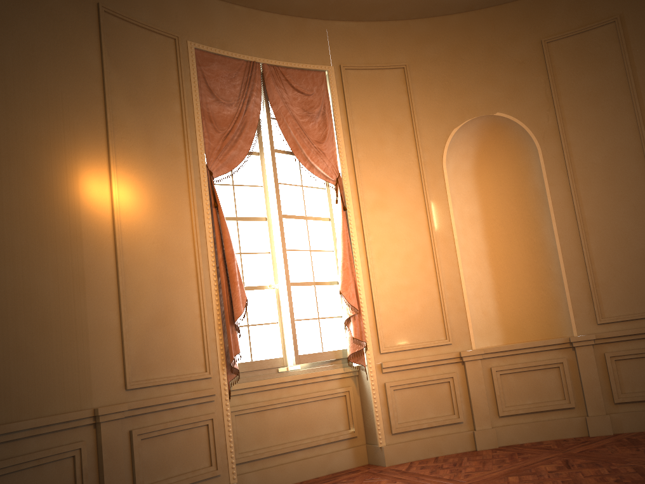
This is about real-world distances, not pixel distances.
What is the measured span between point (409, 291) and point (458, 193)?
1.25 metres

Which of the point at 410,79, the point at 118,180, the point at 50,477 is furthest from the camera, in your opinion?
the point at 410,79

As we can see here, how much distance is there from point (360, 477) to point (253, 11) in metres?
4.26

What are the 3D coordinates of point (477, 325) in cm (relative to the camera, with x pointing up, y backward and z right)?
(-83, -548, 154)

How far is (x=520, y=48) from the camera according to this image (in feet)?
18.4

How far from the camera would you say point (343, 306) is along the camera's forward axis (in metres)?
5.05

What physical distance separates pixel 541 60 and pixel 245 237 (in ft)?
11.1

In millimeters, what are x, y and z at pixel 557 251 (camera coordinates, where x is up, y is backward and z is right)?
(-92, -5232, 2219)

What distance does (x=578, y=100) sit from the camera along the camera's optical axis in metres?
5.34

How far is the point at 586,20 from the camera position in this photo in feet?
17.8

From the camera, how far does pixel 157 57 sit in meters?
4.63

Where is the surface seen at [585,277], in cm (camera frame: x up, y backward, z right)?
(-32, -509, 243)

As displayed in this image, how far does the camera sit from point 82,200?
151 inches

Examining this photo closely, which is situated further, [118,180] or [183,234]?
[183,234]

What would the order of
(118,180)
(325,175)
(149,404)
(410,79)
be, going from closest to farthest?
(149,404)
(118,180)
(325,175)
(410,79)

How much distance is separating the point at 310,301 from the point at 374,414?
1153 mm

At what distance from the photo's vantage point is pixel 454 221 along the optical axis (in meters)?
5.56

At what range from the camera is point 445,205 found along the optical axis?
5.43 meters

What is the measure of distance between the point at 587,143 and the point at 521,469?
3057mm

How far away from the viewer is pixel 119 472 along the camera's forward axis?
139 inches

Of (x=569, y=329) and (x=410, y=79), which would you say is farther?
(x=410, y=79)

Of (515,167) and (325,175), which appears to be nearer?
(325,175)

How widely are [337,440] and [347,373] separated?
600mm
